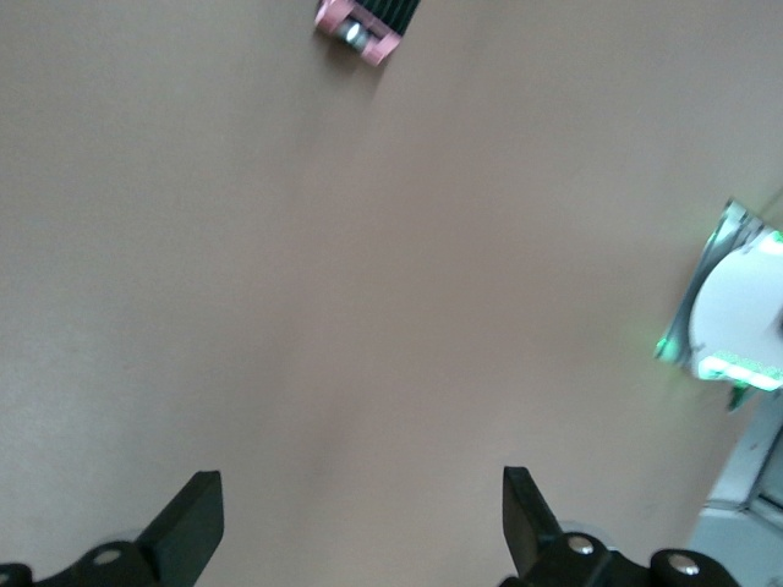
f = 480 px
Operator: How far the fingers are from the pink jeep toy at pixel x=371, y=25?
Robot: 28 centimetres
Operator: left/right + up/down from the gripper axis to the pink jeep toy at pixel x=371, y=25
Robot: 1 centimetre to the left, 23 centimetres up
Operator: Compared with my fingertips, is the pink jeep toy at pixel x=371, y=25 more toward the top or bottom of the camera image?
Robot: top
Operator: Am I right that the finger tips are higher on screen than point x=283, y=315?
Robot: no
